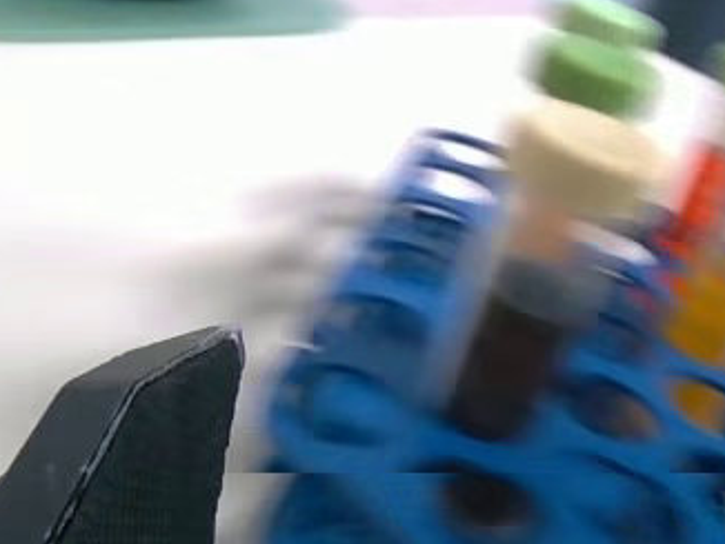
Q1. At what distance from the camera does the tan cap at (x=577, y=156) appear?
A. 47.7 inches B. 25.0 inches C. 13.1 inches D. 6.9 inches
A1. D. 6.9 inches

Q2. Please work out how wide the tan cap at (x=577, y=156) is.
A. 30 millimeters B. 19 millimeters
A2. A. 30 millimeters

